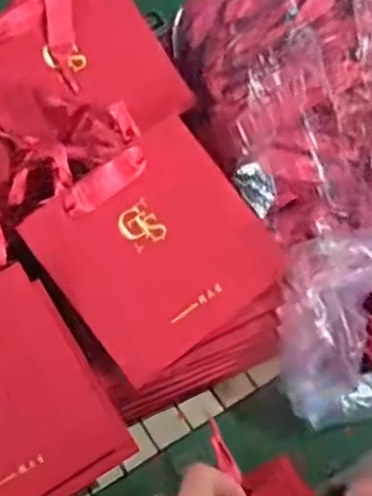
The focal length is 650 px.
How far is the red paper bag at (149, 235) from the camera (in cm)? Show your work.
Edges: (96, 170), (219, 334)
True span: about 14.2 cm
Apparent span = sqrt((219 - 96)^2 + (334 - 170)^2) = 205 px
Distance from the camera = focal length * true span / apparent span = 650 * 14.2 / 205 = 45.0 cm
